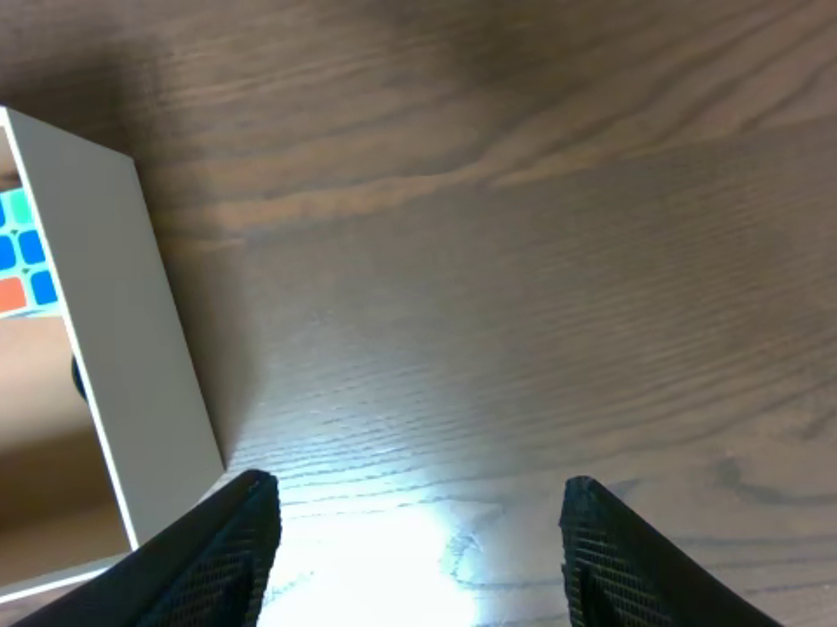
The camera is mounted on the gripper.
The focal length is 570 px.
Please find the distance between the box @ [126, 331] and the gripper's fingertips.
I'd put it at 20.5 cm.
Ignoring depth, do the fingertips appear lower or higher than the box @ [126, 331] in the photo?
The fingertips are lower in the photo.
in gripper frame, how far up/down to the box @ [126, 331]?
Move the gripper 4.2 cm down.
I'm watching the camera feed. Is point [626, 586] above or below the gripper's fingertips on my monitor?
Point [626, 586] appears below the gripper's fingertips in the image.
